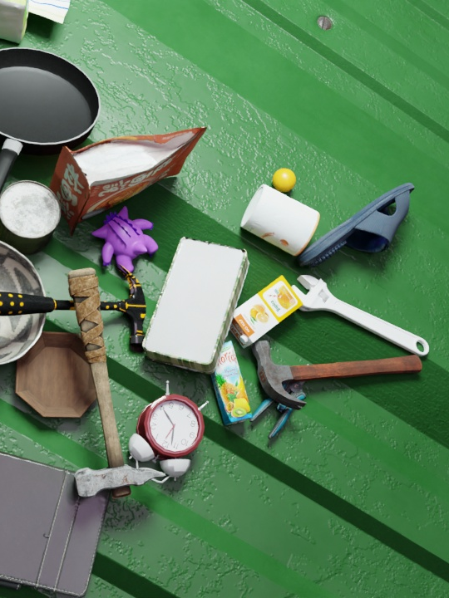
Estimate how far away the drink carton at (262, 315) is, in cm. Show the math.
Opposite edges: (233, 334), (294, 287)
Actual span across the view ≈ 12.3 cm
Apparent span = √((294 − 233)² + (334 − 287)²) = 77 px
Focal length ≈ 760 px
Distance from the camera = focal length × actual span / apparent span = 760 × 12.3 / 77 = 121.4 cm
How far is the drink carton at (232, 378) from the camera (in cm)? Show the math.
Opposite edges: (224, 342), (247, 420)
Actual span across the view ≈ 12.5 cm
Apparent span = √((247 − 224)² + (420 − 342)²) = 81 px
Distance from the camera = focal length × actual span / apparent span = 760 × 12.5 / 81 = 117.3 cm
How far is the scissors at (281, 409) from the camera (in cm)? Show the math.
Opposite edges: (303, 385), (268, 434)
Actual span across the view ≈ 9.5 cm
Apparent span = √((303 − 268)² + (434 − 385)²) = 60 px
Distance from the camera = focal length × actual span / apparent span = 760 × 9.5 / 60 = 120.3 cm
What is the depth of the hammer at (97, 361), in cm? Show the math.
Opposite edges: (79, 268), (120, 496)
Actual span across the view ≈ 32.1 cm
Apparent span = √((120 − 79)² + (496 − 268)²) = 232 px
Distance from the camera = focal length × actual span / apparent span = 760 × 32.1 / 232 = 105.2 cm
